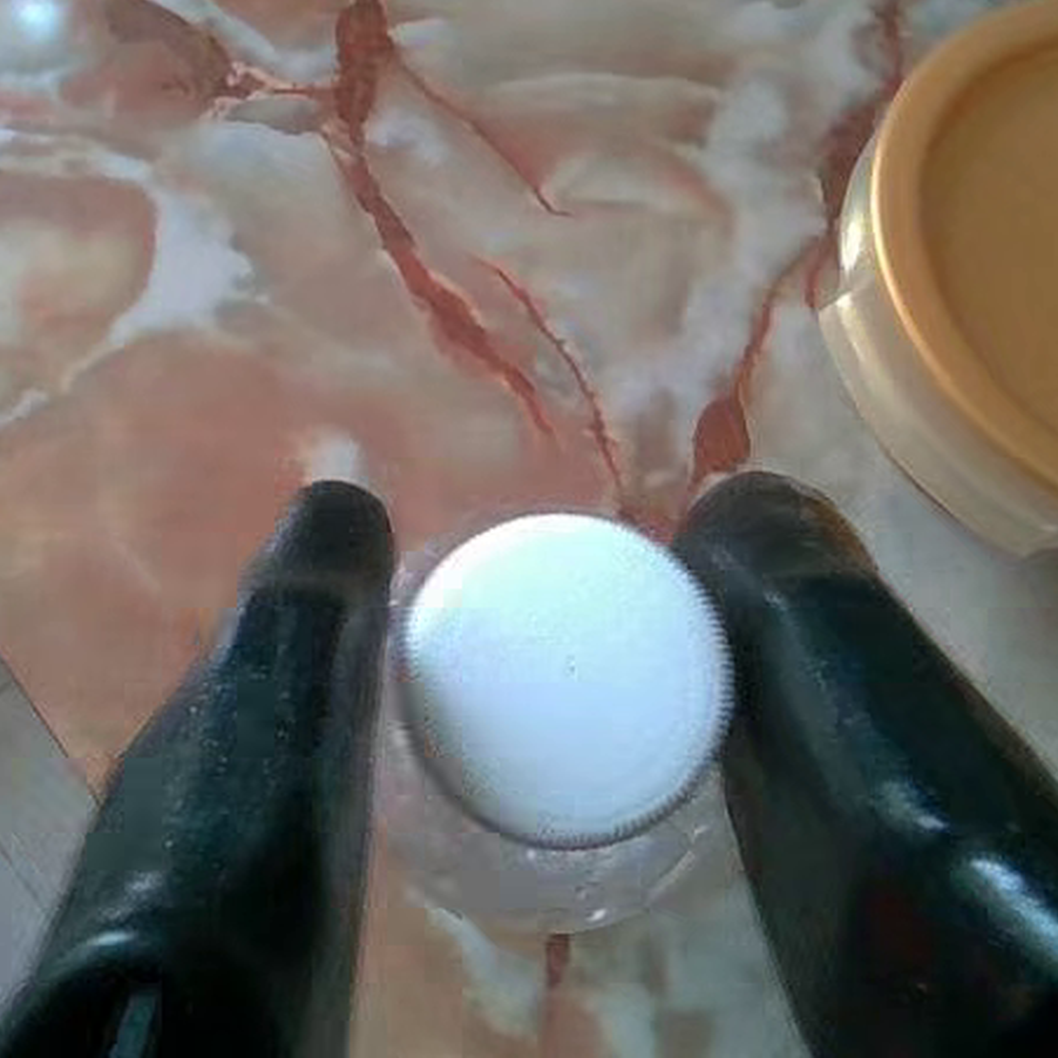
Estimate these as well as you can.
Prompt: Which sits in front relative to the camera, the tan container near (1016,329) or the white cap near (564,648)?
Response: The white cap.

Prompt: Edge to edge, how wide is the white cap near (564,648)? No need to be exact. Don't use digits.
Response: Three centimetres.

